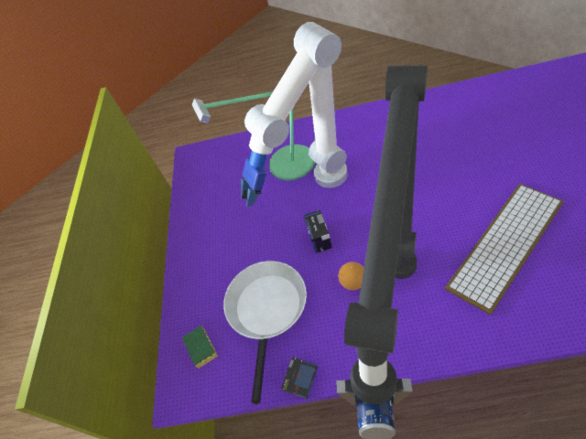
Question: Depth to the pan at <264, 307>, please. Use cm. Spell it out.
Answer: one hundred twenty-five centimetres

Question: How far off is the keyboard at <504, 248> from the pan at <264, 307> (cm)? Spell it out.
Answer: sixty-nine centimetres

Question: Camera distance of the box at <299, 378> (cm)? Spell it out.
Answer: one hundred nine centimetres

Question: Could you estimate how far pixel <287, 92> is from the camera (cm)? Spell it out.
Answer: one hundred fourteen centimetres

Question: Guess how far the keyboard at <504, 248> is from the lens. Use cm. Spell it out.
Answer: one hundred twenty centimetres

Question: How much further from the lens than pixel <419, 87> is pixel <98, 206> (cm)? Spell it out.
Answer: forty-nine centimetres

Question: At what distance from the camera does the sponge at <199, 347> appear (cm)? Spell it out.
Answer: one hundred nineteen centimetres

Question: I wonder if pixel <159, 349> is further away from the camera than pixel <156, 297>. Return a boolean.
Answer: false

